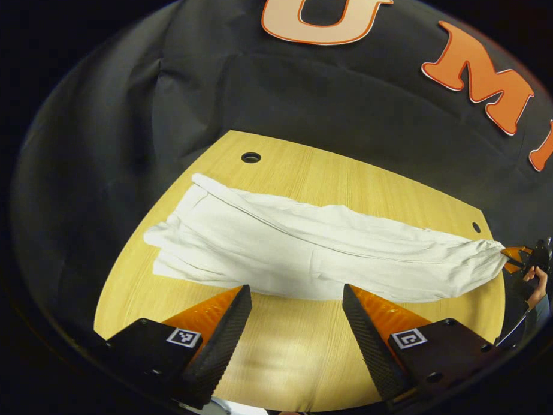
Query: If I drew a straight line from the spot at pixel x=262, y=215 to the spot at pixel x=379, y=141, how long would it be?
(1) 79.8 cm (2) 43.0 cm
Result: (2)
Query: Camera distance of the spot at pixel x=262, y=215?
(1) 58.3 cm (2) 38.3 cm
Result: (2)
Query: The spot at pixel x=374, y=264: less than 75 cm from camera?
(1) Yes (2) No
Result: (1)
